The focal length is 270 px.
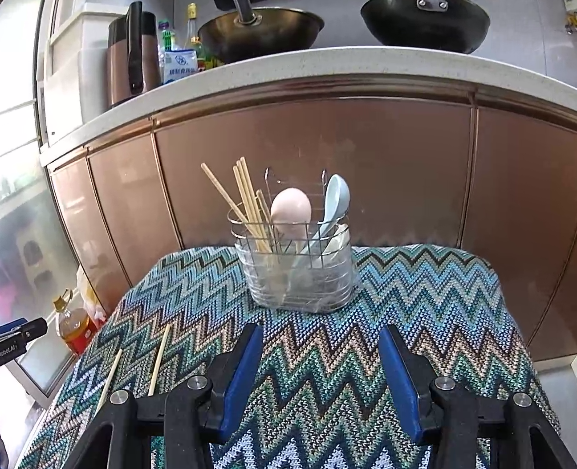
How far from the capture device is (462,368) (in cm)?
22.2

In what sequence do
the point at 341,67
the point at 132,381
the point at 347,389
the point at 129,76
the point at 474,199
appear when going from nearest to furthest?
the point at 347,389 → the point at 132,381 → the point at 341,67 → the point at 474,199 → the point at 129,76

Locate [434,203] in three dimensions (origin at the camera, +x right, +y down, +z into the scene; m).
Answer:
(0.244, -0.057, 0.415)

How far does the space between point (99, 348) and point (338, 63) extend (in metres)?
0.555

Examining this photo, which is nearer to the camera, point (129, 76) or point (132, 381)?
point (132, 381)

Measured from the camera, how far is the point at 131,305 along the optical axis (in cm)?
39.6

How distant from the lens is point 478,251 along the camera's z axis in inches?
16.87

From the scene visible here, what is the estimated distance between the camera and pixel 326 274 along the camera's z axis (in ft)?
1.032

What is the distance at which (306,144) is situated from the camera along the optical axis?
427 millimetres

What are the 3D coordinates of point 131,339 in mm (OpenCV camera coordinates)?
(-239, 147, 340)

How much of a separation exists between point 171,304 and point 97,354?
153 mm

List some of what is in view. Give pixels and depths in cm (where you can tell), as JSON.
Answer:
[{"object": "pink spoon", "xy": [291, 214], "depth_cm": 29.2}, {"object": "wire rack", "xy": [299, 263]}, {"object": "pale blue spoon", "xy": [335, 205], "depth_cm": 29.7}, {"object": "zigzag-patterned cloth", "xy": [314, 401], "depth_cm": 23.3}]

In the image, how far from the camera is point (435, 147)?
14.68 inches

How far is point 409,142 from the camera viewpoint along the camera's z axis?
1.254 feet

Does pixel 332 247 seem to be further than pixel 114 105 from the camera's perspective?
No

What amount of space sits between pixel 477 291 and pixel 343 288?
19.1cm

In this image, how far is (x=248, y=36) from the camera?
527 millimetres

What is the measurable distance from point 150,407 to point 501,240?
56.0 centimetres
